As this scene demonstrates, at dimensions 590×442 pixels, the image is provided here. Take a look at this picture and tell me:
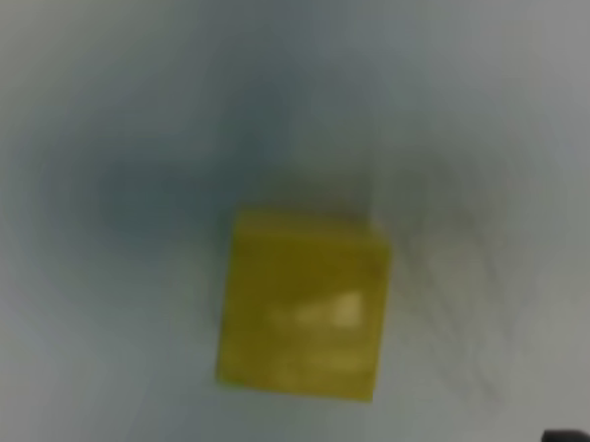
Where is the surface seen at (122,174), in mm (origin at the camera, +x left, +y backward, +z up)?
(51, -238, 14)

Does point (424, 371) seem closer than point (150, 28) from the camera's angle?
No

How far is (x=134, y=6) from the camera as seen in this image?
0.231m

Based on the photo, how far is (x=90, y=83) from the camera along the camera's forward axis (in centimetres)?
23.3

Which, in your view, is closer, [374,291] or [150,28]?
[374,291]

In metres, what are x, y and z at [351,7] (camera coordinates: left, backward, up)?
(-0.016, -0.234, 0.060)

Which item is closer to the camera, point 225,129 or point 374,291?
point 374,291

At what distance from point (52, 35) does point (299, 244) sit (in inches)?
3.79

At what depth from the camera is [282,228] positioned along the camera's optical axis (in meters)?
0.213

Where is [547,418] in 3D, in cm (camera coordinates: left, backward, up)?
(-7.9, -25.7, -6.2)

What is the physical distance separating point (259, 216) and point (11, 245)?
7.5 cm

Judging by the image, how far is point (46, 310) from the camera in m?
0.243

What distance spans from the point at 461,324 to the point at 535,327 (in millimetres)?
22

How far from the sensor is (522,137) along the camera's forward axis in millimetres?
242

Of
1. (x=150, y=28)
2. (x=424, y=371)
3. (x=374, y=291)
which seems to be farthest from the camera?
(x=424, y=371)

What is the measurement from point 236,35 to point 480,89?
0.234 feet

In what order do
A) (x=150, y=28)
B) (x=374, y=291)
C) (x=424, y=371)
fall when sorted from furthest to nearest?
(x=424, y=371) > (x=150, y=28) > (x=374, y=291)

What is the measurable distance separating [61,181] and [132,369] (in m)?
0.061

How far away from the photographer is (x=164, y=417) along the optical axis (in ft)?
0.824

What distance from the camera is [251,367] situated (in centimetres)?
20.0

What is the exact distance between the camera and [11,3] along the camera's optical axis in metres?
0.229

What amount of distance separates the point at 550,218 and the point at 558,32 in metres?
0.053

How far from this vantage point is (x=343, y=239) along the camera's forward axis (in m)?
0.206
